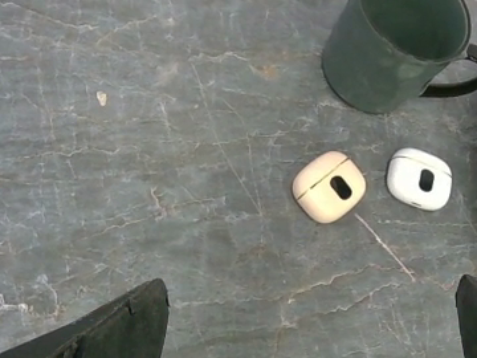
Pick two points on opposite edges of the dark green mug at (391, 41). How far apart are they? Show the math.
Actual size ~ 11.9 cm
Opposite edges: (323, 73), (466, 6)
Apparent size = sqrt((466 - 323)**2 + (73 - 6)**2) = 158 px
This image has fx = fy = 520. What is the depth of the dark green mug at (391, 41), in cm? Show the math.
Distance = focal length * actual size / apparent size = 520 * 11.9 / 158 = 39.2 cm
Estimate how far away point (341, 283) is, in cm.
38.2
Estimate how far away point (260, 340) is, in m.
0.349
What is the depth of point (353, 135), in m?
0.423
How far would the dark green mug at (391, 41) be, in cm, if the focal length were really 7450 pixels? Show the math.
Distance = focal length * actual size / apparent size = 7450 * 11.9 / 158 = 561.1 cm
